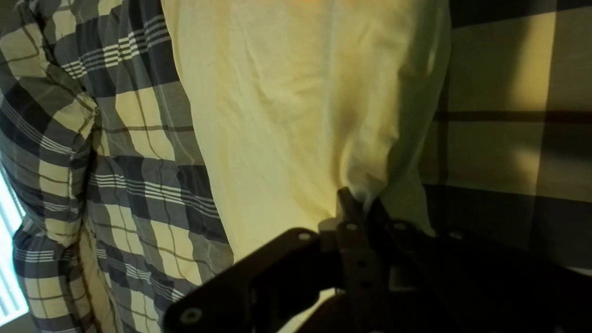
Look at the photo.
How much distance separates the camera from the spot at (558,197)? 9.9 in.
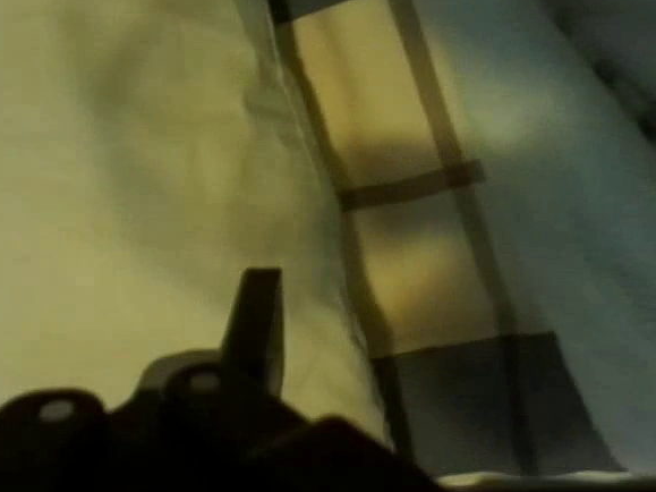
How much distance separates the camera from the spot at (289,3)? 12.4 in.
